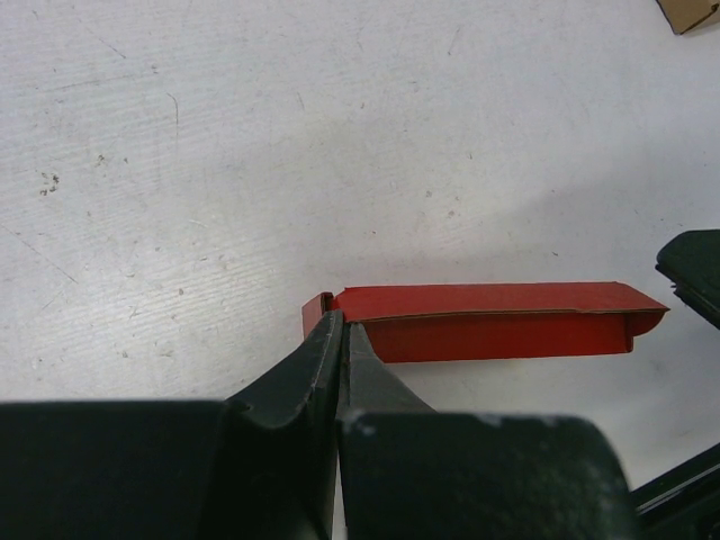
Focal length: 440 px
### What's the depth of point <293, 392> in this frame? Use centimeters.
8.3 centimeters

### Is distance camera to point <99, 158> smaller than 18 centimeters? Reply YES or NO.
NO

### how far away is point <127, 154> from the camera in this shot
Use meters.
0.223 meters

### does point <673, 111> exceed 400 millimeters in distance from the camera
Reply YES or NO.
NO

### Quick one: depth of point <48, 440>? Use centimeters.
3.2 centimeters

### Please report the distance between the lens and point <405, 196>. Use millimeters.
251 millimeters

